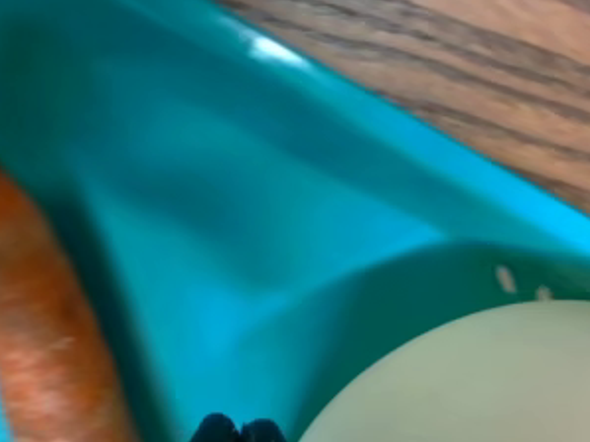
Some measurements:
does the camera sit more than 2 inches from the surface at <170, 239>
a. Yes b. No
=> a
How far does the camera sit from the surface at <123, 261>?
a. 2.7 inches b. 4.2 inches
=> b
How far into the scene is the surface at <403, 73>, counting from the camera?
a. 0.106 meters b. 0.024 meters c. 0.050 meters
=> a
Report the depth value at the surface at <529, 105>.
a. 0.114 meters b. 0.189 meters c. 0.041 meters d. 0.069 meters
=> a
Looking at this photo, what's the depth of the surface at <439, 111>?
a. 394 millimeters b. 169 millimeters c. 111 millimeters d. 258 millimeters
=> c
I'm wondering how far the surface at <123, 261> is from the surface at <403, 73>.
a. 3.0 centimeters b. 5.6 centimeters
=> b
